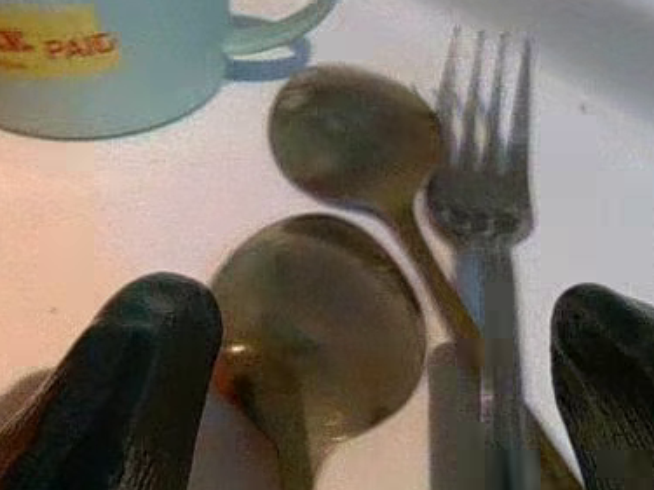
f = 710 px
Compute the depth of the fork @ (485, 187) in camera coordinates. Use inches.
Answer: Approximately 6.7 inches
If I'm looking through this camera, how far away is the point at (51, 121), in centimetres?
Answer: Approximately 16.9 centimetres
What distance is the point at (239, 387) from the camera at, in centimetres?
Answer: Approximately 12.5 centimetres
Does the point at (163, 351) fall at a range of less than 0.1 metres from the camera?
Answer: Yep
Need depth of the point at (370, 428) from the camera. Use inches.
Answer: Approximately 4.8 inches
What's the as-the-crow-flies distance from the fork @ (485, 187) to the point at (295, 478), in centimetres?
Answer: Approximately 8.7 centimetres
